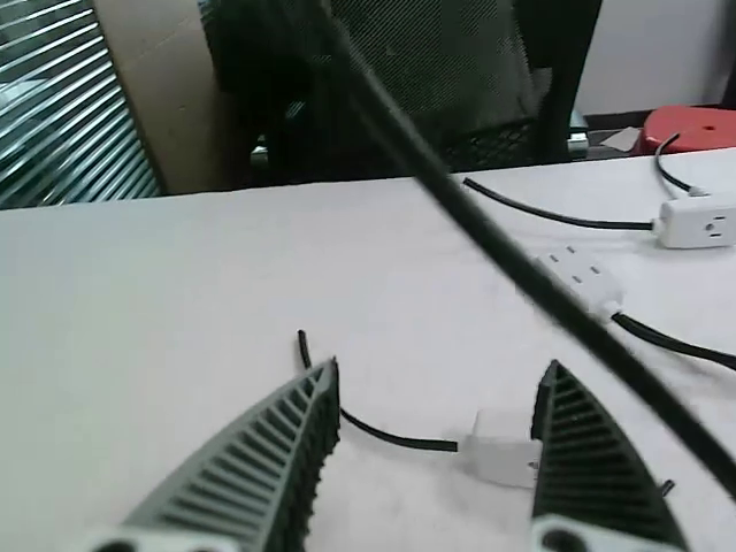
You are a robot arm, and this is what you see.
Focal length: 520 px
(1) Need depth of the white outlet socket at (500, 442) from the camera. Give it in mm. A rough figure will do.
Solution: ~210 millimeters
(2) What distance is pixel (41, 362) from the camera at in mm? A rough figure will do.
Solution: ~317 millimeters
(3) Please verify whether the lens is less than 100 millimeters from pixel (308, 347). True or false?
Solution: false
(4) depth of pixel (388, 288)
Give it in mm. A rough figure will do.
Solution: ~341 millimeters
(5) I need to know if pixel (730, 41) is closer than 850 millimeters to the camera. True or false?
Solution: false
(6) Pixel (12, 56) closer than 1500 millimeters to the lens? True or false?
Solution: true
